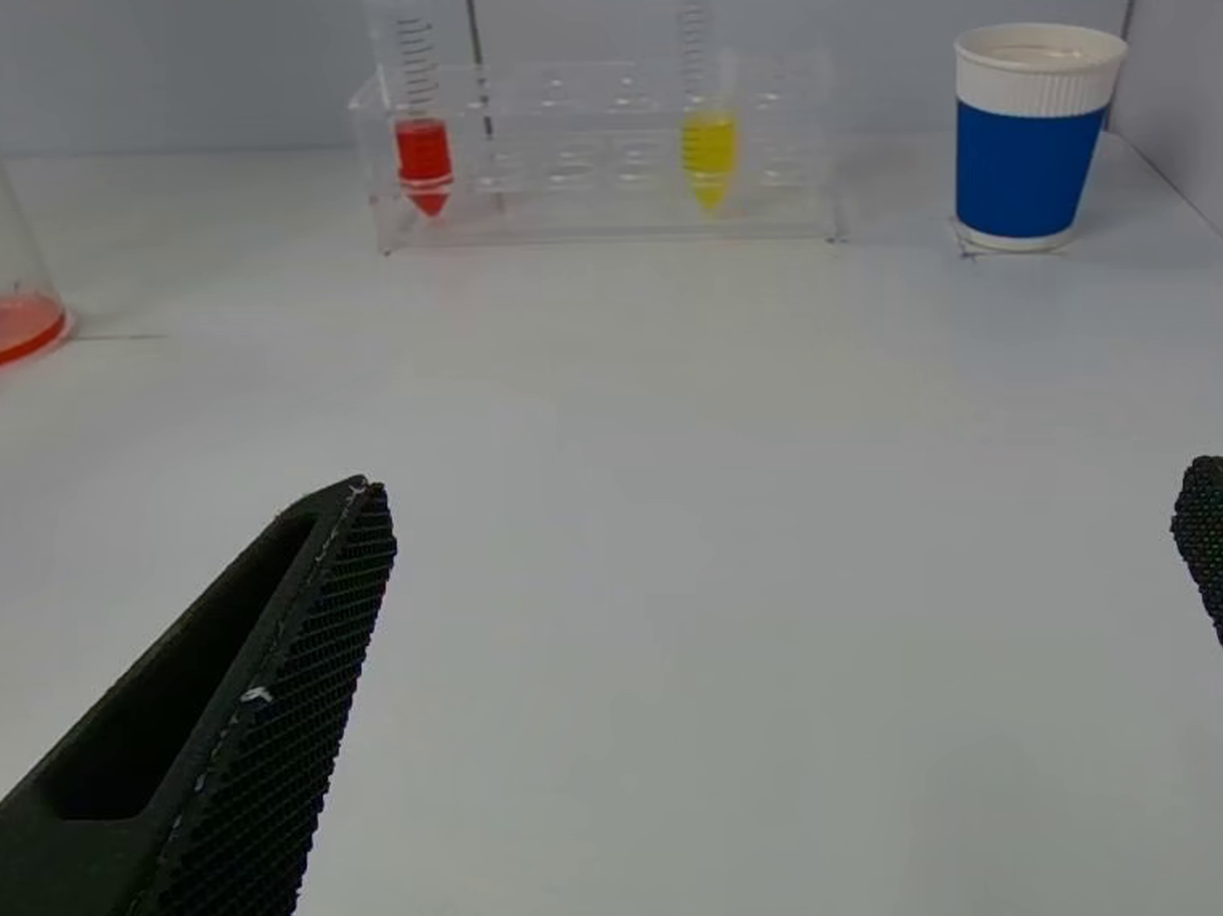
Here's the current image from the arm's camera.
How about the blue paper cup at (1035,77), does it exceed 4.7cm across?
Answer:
Yep
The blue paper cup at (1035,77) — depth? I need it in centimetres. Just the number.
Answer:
45.9
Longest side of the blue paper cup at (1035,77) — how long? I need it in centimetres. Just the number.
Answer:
11.1
